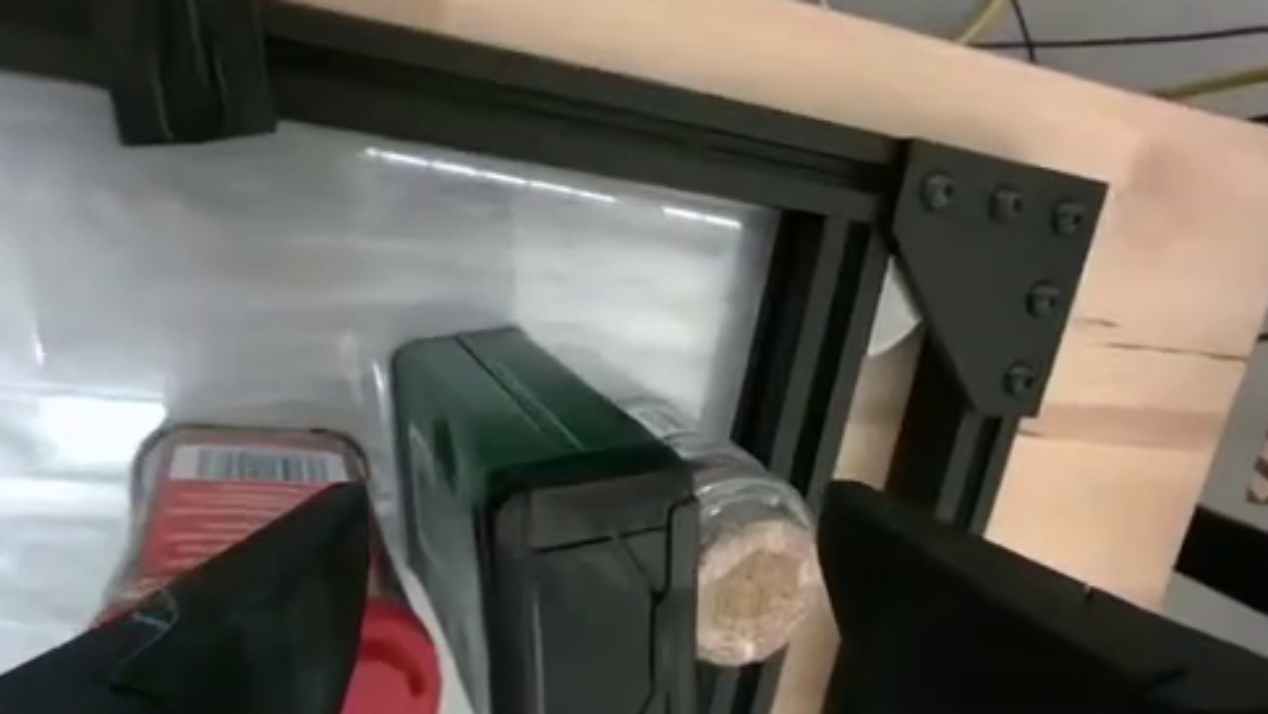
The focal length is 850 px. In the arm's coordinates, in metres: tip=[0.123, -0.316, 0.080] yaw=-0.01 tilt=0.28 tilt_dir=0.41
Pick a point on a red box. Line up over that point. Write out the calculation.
Red box: at (210, 519)
Spot straight below the gripper: (589, 499)
Gap right in the picture ~ -0.054 m
Gap up in the picture ~ -0.010 m
Picture right, in the arm's axes = (cos(yaw), sin(yaw)) = (cos(-0.01), sin(-0.01)) = (1.000, -0.010)
Picture up, in the arm's axes = (-sin(yaw), cos(yaw)) = (0.010, 1.000)
Move = gap right * picture right + gap up * picture up = -0.054 * (1.000, -0.010) + (-0.010) * (0.010, 1.000) = (-0.054, -0.009) m
New position = tip + move = (0.123, -0.316) + (-0.054, -0.009) = (0.069, -0.325) m
Distance to move = sqrt((-0.054)**2 + (-0.009)**2) = 0.055 m
Lined up before moving (within 0.02 m)? 0.055 >= 0.02, so no
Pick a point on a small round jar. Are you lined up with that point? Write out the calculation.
Small round jar: at (741, 566)
Spot straight below the gripper: (589, 499)
Gap right in the picture ~ 0.036 m
Gap up in the picture ~ -0.024 m
Picture right, in the arm's axes = (cos(yaw), sin(yaw)) = (cos(-0.01), sin(-0.01)) = (1.000, -0.010)
Picture up, in the arm's axes = (-sin(yaw), cos(yaw)) = (0.010, 1.000)
Move = gap right * picture right + gap up * picture up = 0.036 * (1.000, -0.010) + (-0.024) * (0.010, 1.000) = (0.036, -0.024) m
New position = tip + move = (0.123, -0.316) + (0.036, -0.024) = (0.159, -0.340) m
Distance to move = sqrt(0.036**2 + (-0.024)**2) = 0.043 m
Lined up (within 0.02 m)? 0.043 >= 0.02, so no
